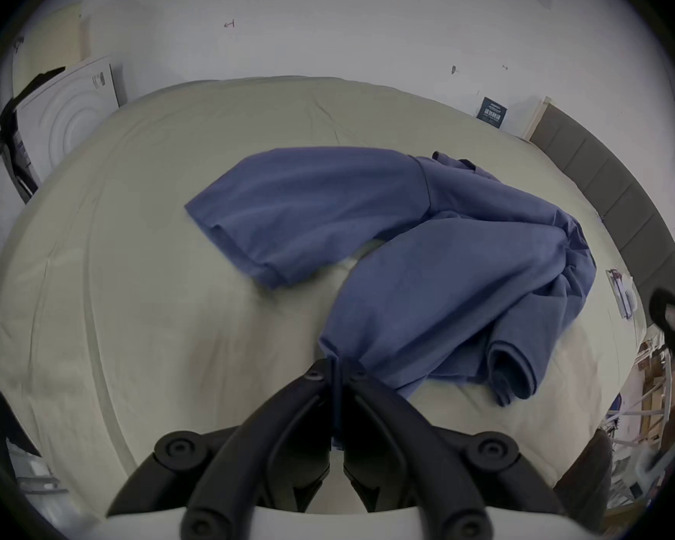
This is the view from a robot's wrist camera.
depth to point <315, 212> (inches): 6.2
est. distance point <326, 111> to point <514, 251> (inches): 14.3
line length point <257, 336> to point <315, 212> (inches): 3.8
depth to point <370, 388> (inches): 3.0
